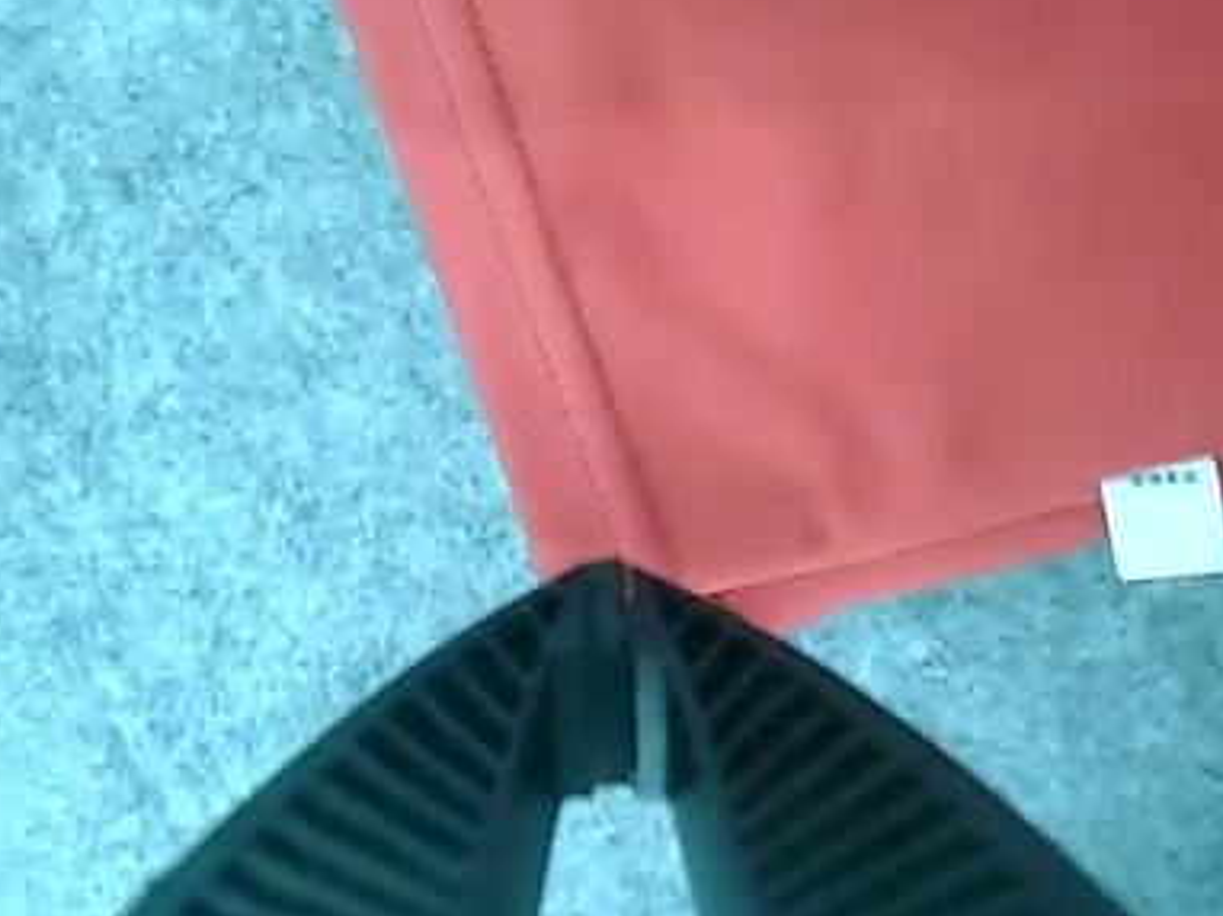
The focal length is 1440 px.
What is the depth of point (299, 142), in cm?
19.2
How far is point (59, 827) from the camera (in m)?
0.23
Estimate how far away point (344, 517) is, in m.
0.21
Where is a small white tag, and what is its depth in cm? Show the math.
Position in the image: (1163, 520)
Endpoints: (1156, 470), (1178, 576)
Apparent size = √((1178 − 1156)² + (576 − 470)²) = 108 px
Real size ≈ 1.5 cm
Distance = focal length × real size / apparent size = 1440 × 1.5 / 108 = 20.0 cm
